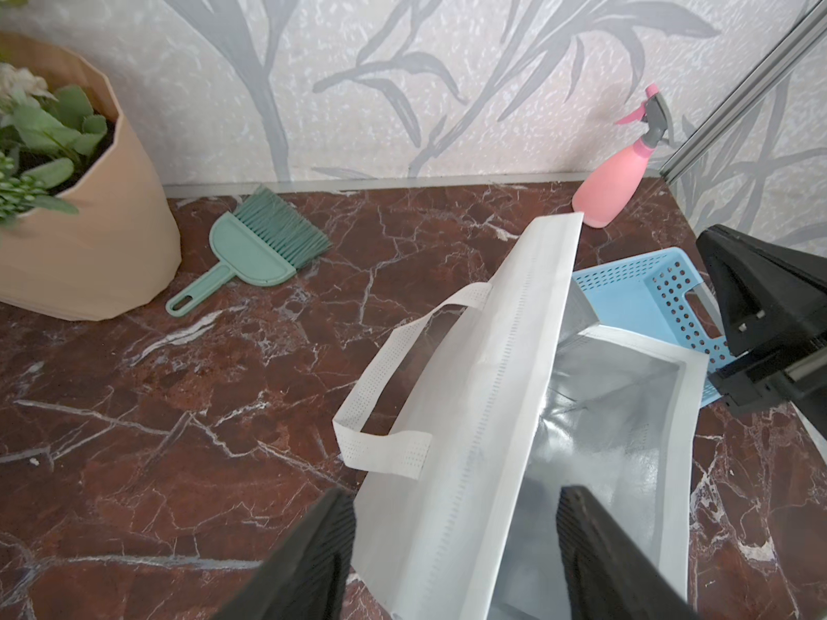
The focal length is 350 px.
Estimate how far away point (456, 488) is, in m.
0.15
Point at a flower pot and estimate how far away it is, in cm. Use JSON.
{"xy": [87, 265], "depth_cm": 30.5}
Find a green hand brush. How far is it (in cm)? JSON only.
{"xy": [262, 239], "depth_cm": 46.7}
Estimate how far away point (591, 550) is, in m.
0.08
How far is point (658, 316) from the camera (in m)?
0.61
